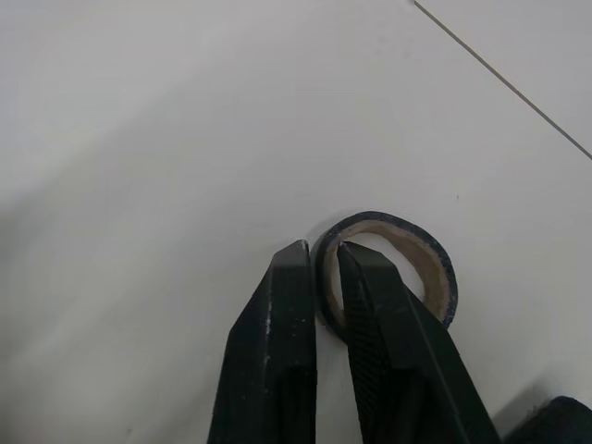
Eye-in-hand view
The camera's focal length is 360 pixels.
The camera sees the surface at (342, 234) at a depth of 10.6 cm.
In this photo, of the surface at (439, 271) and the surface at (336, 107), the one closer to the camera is the surface at (439, 271).
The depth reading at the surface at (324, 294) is 9.8 cm.
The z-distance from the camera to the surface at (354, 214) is 11.4 cm.
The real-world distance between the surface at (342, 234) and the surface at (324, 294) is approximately 1.9 cm.
